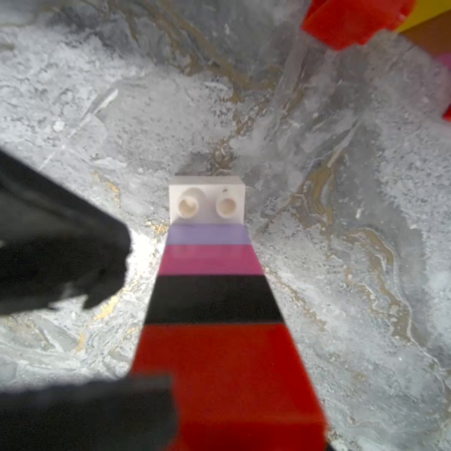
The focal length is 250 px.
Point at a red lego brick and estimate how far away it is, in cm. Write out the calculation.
Pixel: (342, 22)
Endpoints: (301, 24), (399, 24)
Span in the image = 399 - 301 = 98 px
True span ≈ 3.4 cm
Depth = focal length · true span / span in the image = 250 · 3.4 / 98 = 8.7 cm
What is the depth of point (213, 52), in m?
0.106
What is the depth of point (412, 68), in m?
0.111
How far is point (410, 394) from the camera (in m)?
0.171
